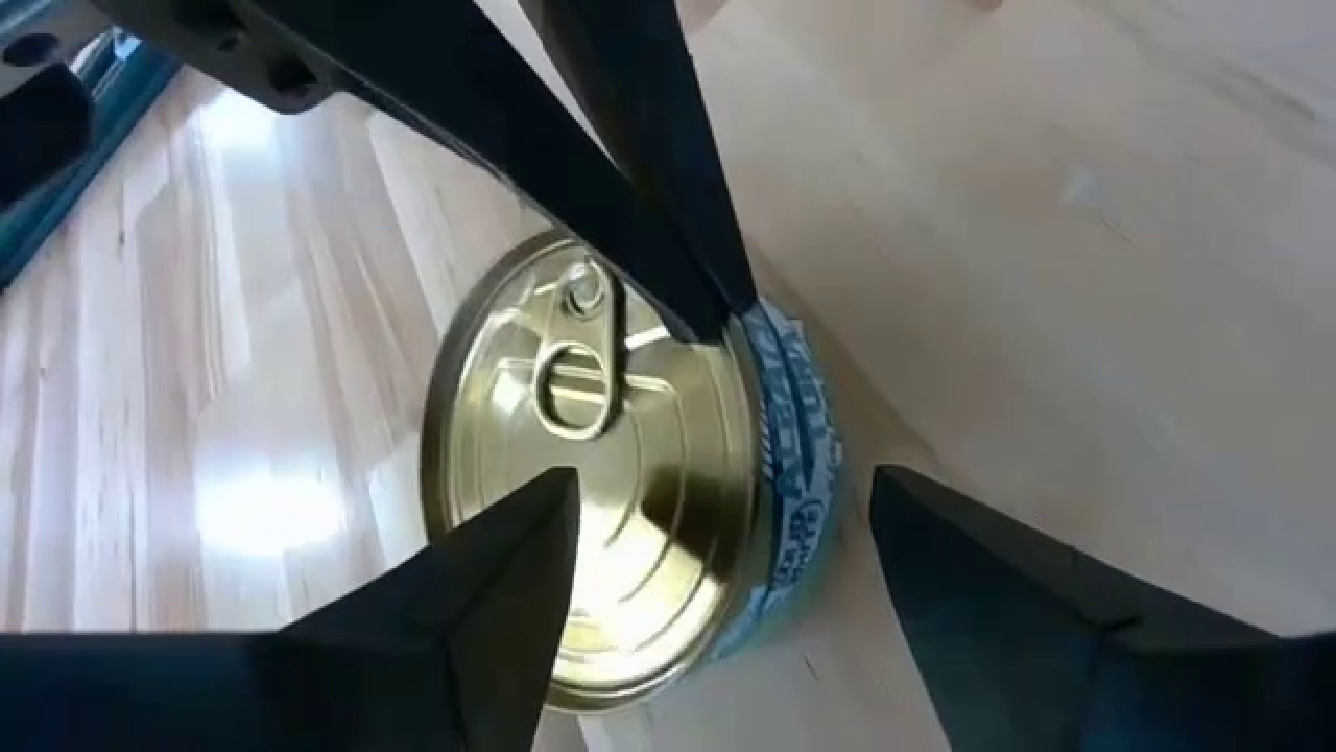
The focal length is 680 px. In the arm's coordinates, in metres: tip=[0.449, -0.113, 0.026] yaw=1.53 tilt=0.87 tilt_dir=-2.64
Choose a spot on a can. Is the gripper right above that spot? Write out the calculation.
Can: pixel (689, 427)
Where the gripper would land: (734, 500)
Offset right in the picture ≈ -0.004 m
Offset up in the picture ≈ 0.011 m
Picture right, in the arm's axes = (cos(yaw), sin(yaw)) = (cos(1.53), sin(1.53)) = (0.041, 0.999)
Picture up, in the arm's axes = (-sin(yaw), cos(yaw)) = (-0.999, 0.041)
Move = offset right × picture right + offset up × picture up = -0.004 × (0.041, 0.999) + 0.011 × (-0.999, 0.041) = (-0.011, -0.004) m
Target = tip + move = (0.449, -0.113) + (-0.011, -0.004) = (0.438, -0.117) m
Distance to move = √((-0.011)² + (-0.004)²) = 0.012 m
Lined up (within 0.02 m)? 0.012 < 0.02, so yes
